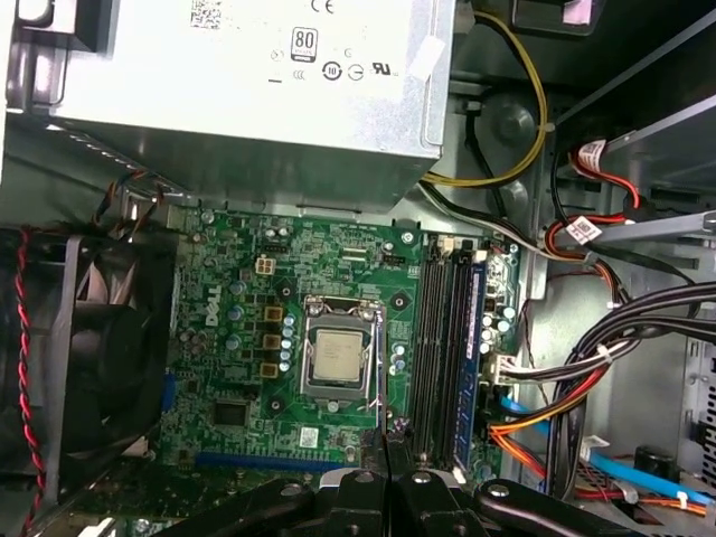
camera-to-grey power supply at <258, 91> distance (millimetres)	151
sensor-to-spot at pixel <537, 17> distance (millimetres)	162
the processor socket at <338, 360> depth estimate (millimetres)	287
less depth (the black fan at <102, 358> vs the long dark blue ram stick at <476, 358>)	black fan
depth at the spot at pixel <74, 490> (millimetres)	156
